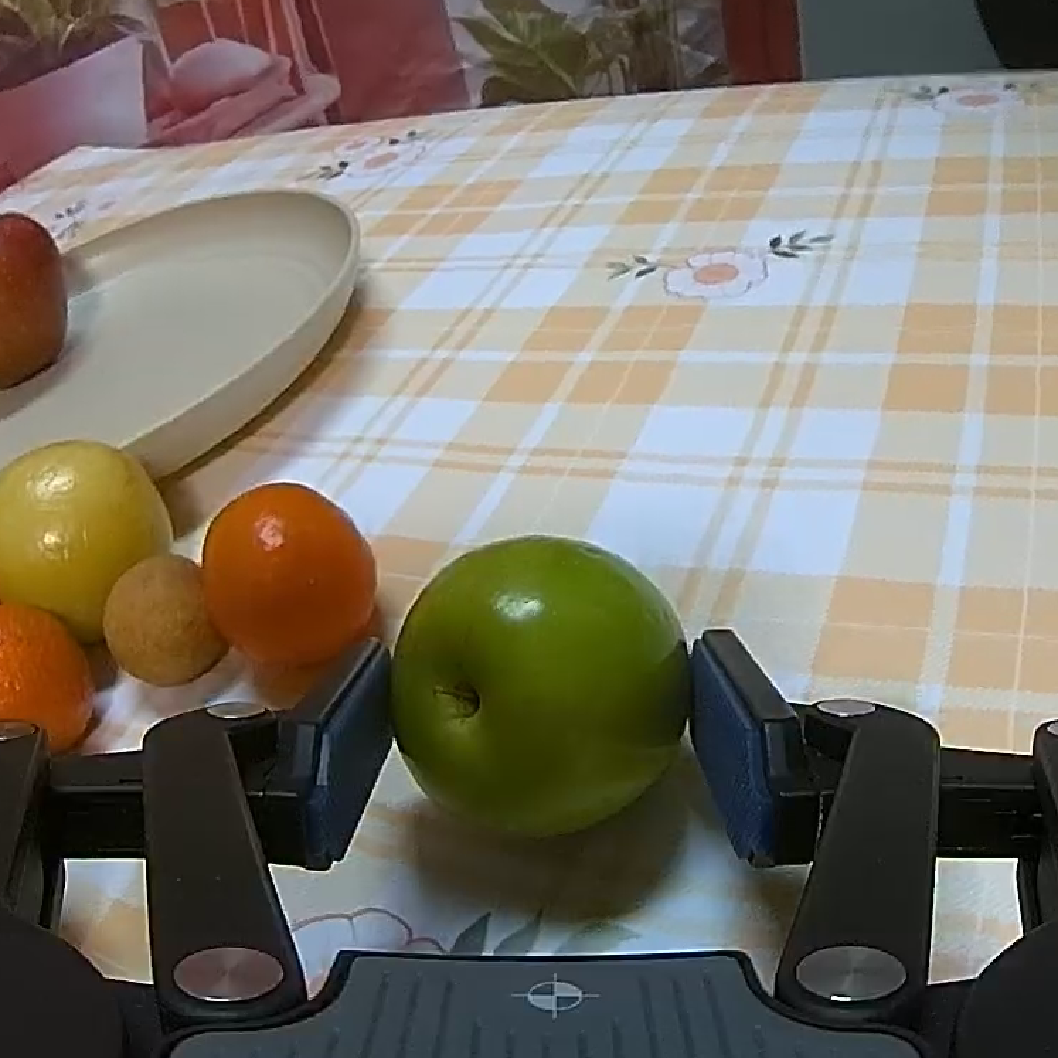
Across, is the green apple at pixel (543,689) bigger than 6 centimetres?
No
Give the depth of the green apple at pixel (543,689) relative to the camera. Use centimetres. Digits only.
12
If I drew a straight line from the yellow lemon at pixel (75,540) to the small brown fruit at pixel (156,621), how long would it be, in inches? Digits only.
1
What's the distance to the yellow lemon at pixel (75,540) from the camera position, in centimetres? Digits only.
21
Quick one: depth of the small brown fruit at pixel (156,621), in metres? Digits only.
0.20
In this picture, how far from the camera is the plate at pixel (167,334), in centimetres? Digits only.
35
